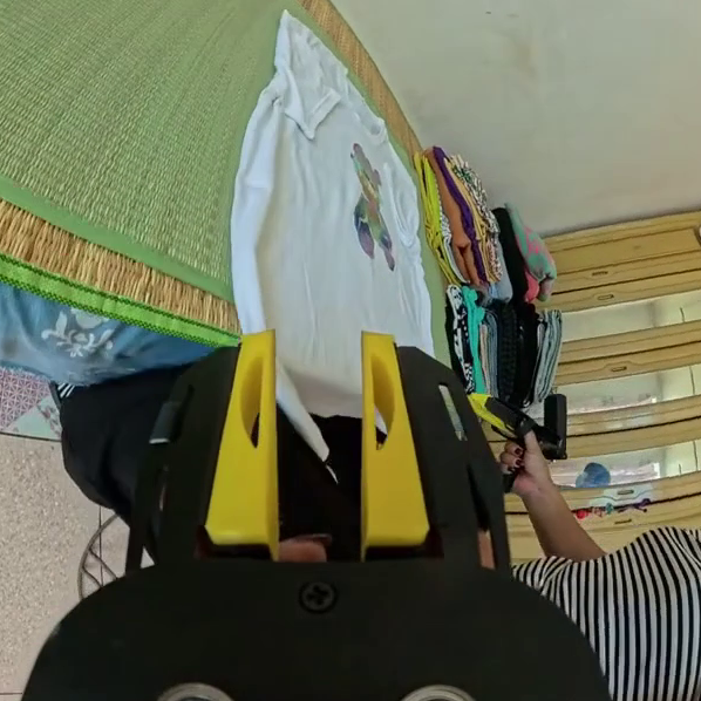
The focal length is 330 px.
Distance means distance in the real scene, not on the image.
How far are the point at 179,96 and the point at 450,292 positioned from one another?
3.114 feet

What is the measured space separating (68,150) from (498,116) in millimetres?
1353

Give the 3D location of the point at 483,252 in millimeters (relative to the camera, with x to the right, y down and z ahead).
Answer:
(420, -302, 965)

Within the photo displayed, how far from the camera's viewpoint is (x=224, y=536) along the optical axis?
5.9 cm

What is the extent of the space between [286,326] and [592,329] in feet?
5.860

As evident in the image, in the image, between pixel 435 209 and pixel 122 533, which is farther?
pixel 435 209

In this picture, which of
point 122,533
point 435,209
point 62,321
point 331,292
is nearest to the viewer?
point 62,321

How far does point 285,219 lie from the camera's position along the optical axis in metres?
0.339

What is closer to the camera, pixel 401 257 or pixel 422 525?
pixel 422 525

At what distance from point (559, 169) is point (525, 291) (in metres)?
0.604

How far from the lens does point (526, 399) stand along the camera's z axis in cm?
120.5

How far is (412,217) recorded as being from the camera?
2.578 ft

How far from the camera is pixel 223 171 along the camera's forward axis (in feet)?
0.897

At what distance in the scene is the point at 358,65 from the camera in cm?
69.8

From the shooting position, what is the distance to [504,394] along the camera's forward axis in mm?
1212

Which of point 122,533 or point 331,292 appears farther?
point 122,533

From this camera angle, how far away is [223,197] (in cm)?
27.0

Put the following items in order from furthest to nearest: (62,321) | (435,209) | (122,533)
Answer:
(435,209), (122,533), (62,321)

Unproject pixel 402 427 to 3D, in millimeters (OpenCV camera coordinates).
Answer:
(14, 20, 85)

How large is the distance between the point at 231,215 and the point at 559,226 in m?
1.958

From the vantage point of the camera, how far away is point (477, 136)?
1.099 m

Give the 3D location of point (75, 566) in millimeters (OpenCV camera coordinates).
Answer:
(-594, 490, 466)

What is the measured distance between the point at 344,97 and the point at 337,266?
42.8 cm
